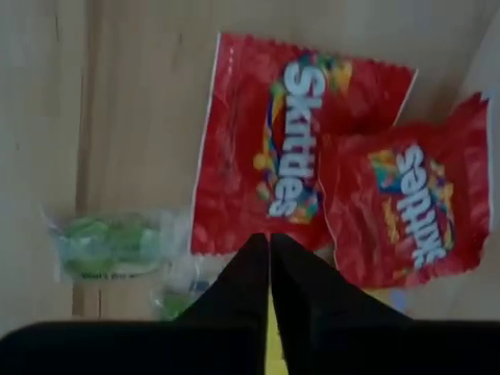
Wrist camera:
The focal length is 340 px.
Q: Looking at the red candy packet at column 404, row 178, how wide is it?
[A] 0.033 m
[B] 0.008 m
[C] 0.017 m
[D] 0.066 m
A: D
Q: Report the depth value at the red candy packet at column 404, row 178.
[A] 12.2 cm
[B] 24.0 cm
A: A
